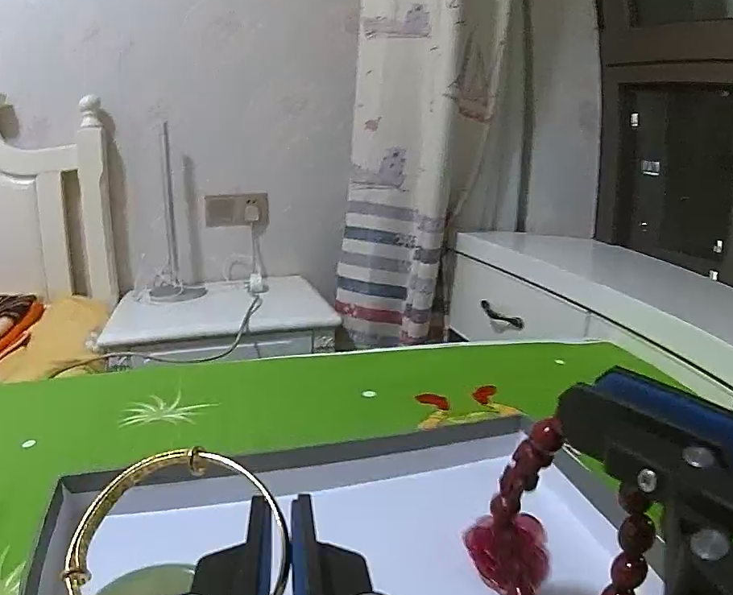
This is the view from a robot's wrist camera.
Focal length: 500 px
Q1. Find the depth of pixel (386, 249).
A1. approx. 113.2 centimeters

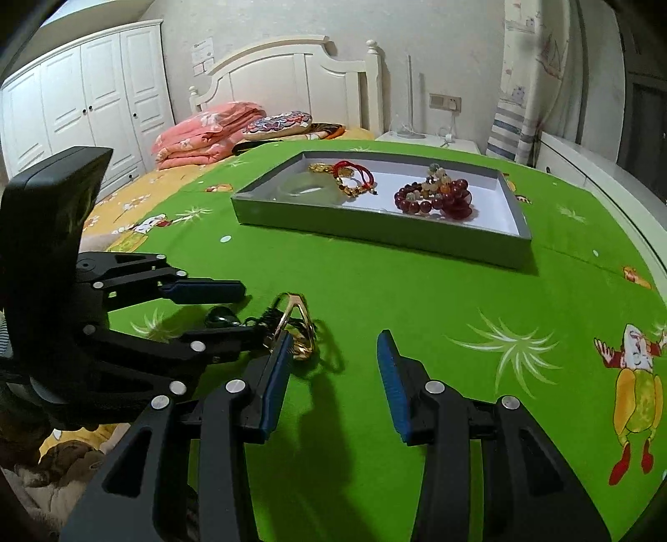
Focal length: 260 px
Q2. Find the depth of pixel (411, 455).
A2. approx. 9.9 centimeters

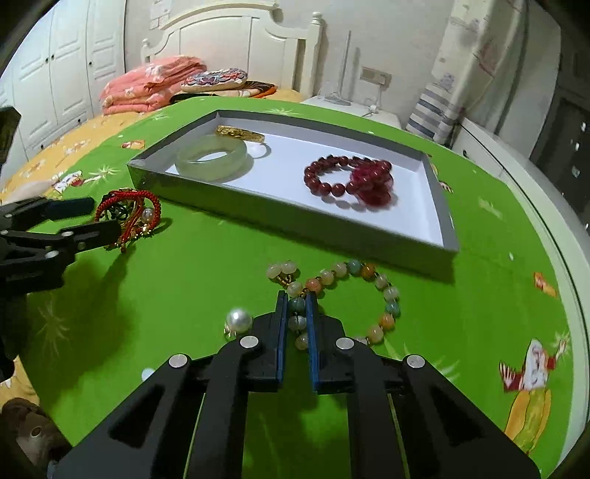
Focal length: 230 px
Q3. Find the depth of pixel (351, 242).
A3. approx. 15.2 centimeters

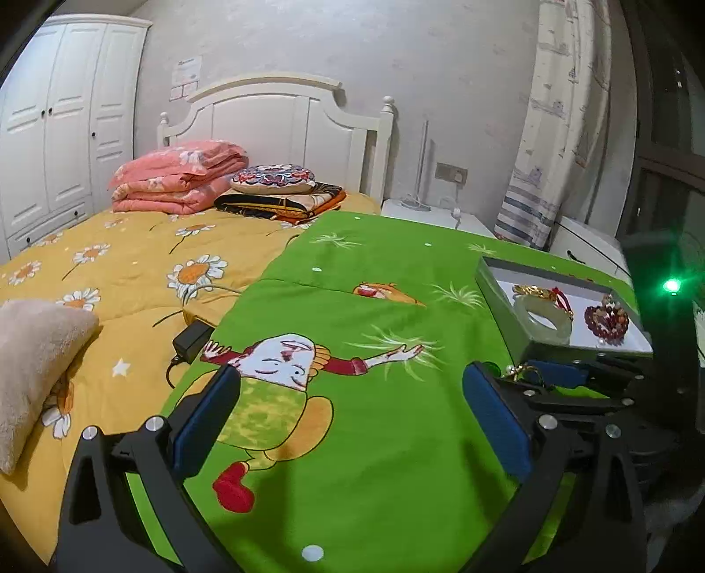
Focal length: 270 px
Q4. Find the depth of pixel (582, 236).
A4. approx. 68.1 centimeters

